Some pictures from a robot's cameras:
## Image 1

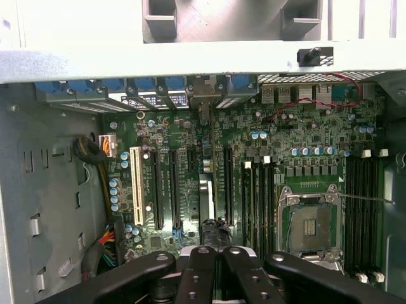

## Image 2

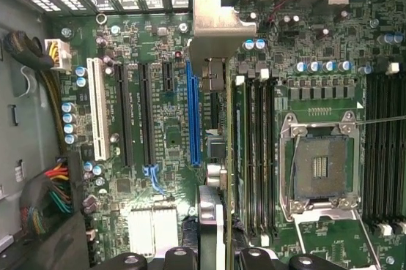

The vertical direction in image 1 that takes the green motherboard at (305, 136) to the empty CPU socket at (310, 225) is down.
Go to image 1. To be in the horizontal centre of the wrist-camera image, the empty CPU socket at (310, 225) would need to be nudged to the left.
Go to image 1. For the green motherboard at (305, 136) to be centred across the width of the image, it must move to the left.
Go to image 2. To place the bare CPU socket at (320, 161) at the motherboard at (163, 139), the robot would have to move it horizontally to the left in the image.
